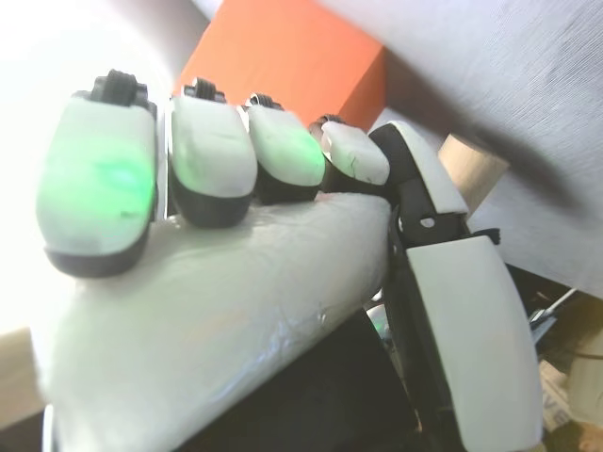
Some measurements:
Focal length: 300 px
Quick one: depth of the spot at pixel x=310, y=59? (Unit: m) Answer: Depth: 0.164 m.
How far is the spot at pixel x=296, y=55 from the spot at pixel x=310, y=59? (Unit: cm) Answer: roughly 0.9 cm
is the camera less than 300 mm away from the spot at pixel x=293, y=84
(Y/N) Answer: Y.
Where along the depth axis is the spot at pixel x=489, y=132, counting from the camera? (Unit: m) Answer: Looks like 0.160 m.
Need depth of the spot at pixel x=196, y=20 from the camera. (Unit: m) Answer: 0.321 m or so.
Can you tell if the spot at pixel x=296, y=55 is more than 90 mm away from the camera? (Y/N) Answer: Y.
